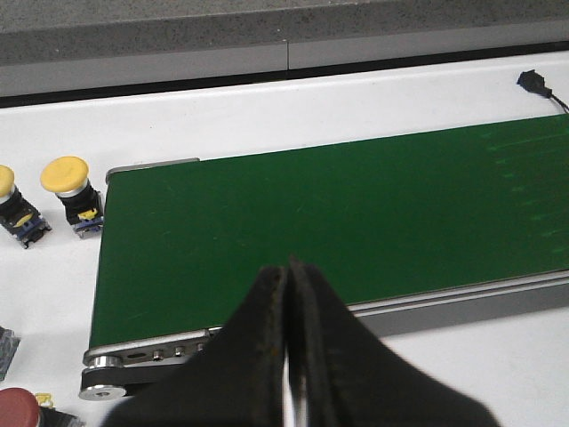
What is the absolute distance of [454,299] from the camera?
311 mm

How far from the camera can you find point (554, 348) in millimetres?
344

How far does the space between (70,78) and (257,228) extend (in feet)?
1.102

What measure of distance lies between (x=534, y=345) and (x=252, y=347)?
0.350 meters

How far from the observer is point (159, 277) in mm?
311

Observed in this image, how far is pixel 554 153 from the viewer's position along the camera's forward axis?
1.234 feet

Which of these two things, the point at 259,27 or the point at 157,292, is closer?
the point at 157,292

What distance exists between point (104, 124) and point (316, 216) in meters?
0.302

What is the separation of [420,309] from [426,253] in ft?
0.133

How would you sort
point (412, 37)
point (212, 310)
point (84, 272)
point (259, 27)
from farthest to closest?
1. point (412, 37)
2. point (259, 27)
3. point (84, 272)
4. point (212, 310)

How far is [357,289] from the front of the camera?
303 millimetres

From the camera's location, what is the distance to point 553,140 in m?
0.385

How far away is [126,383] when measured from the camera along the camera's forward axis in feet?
0.885

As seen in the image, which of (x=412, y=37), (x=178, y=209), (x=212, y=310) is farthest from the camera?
(x=412, y=37)

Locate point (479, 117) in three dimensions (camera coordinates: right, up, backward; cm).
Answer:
(22.4, 8.7, -50.5)

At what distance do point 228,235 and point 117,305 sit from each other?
0.090 metres

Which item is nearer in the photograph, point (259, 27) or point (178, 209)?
point (178, 209)

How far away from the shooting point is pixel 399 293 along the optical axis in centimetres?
30.1

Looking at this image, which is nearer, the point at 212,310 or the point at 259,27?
the point at 212,310

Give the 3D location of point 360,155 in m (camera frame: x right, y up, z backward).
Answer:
(0.065, 0.034, -0.379)

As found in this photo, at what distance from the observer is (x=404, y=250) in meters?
0.321

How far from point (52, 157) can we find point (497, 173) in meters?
0.444

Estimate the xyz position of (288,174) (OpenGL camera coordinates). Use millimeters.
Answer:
(3, 16, -367)
